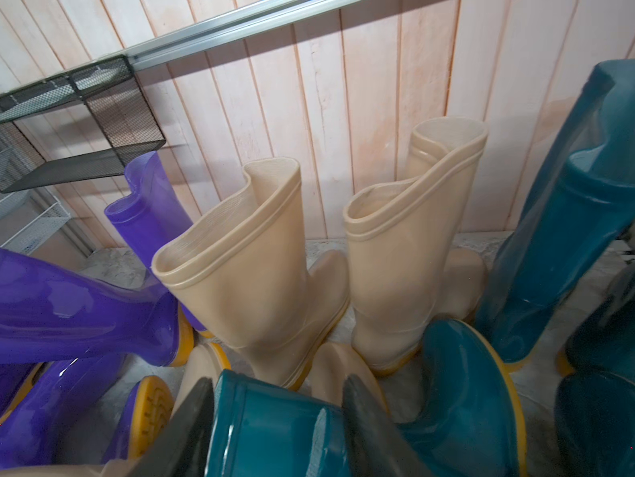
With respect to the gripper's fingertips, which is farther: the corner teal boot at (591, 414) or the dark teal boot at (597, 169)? the corner teal boot
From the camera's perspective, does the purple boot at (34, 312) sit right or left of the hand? left
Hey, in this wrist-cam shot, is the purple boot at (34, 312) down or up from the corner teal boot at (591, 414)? up
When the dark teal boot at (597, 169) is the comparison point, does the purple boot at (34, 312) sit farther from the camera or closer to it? farther
